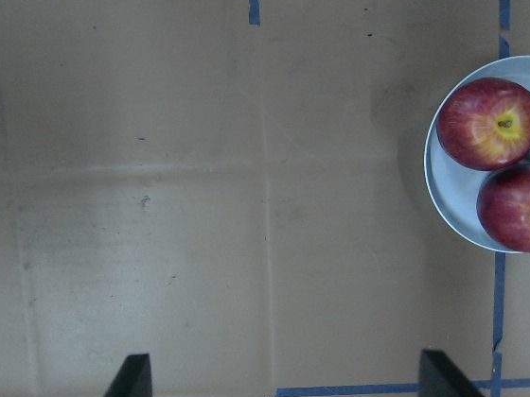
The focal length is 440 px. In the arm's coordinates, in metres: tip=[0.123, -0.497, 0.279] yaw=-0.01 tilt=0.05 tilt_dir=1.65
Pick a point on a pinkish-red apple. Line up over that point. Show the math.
Pinkish-red apple: at (490, 118)
Going straight down, the gripper lands at: (265, 248)
Error right in the image ≈ 0.182 m
Error up in the image ≈ 0.113 m
Image right, in the arm's axes = (cos(yaw), sin(yaw)) = (cos(-0.01), sin(-0.01)) = (1.000, -0.010)
Image up, in the arm's axes = (-sin(yaw), cos(yaw)) = (0.010, 1.000)
Move = error right · image right + error up · image up = 0.182 · (1.000, -0.010) + 0.113 · (0.010, 1.000) = (0.183, 0.111) m
New position = tip + move = (0.123, -0.497) + (0.183, 0.111) = (0.306, -0.386) m
Length of the move = √(0.183² + 0.111²) = 0.214 m
Lined up before the move (within 0.02 m)? 0.214 ≥ 0.02, so no
